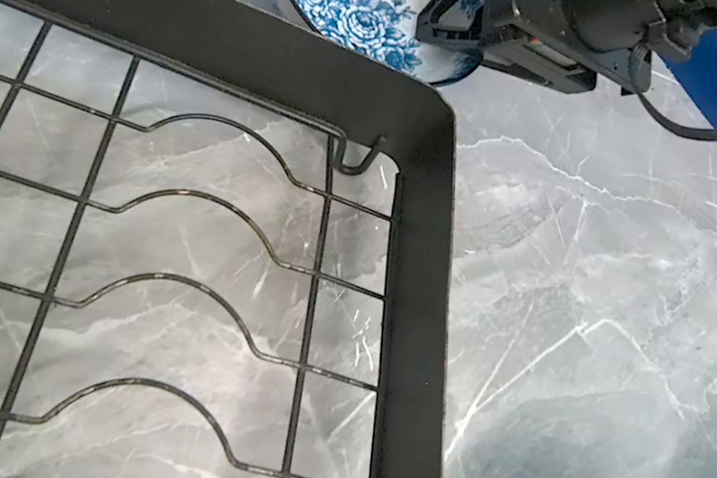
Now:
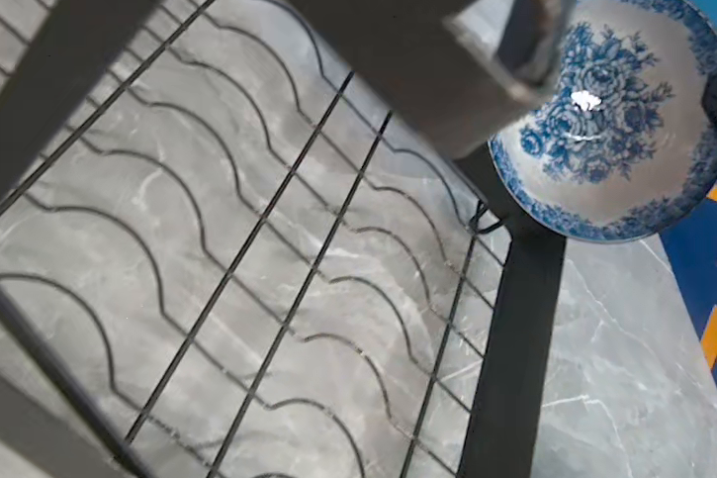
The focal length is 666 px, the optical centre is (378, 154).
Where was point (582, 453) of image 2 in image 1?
[592, 414]
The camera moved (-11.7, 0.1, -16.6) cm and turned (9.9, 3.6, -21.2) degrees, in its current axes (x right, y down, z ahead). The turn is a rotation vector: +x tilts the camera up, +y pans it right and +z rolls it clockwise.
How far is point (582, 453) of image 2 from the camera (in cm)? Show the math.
Match in image 1: (592, 414)
Lens distortion: small, but non-square pixels can throw off triangulation
Estimated depth ≈ 46.4 cm
